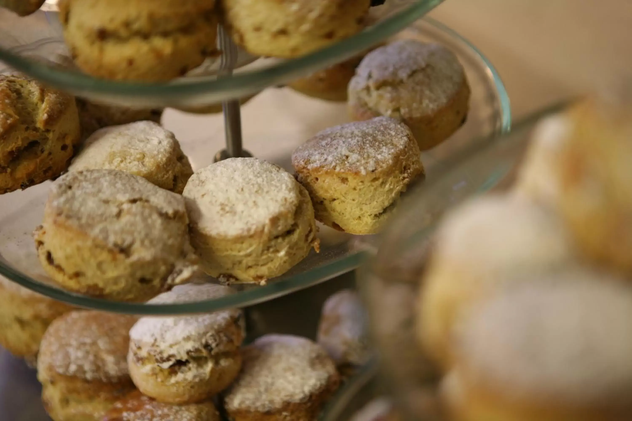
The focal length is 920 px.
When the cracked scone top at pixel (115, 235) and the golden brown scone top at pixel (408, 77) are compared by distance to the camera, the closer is the cracked scone top.
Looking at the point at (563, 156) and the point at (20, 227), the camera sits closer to the point at (563, 156).
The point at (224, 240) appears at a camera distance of 35.6 centimeters.
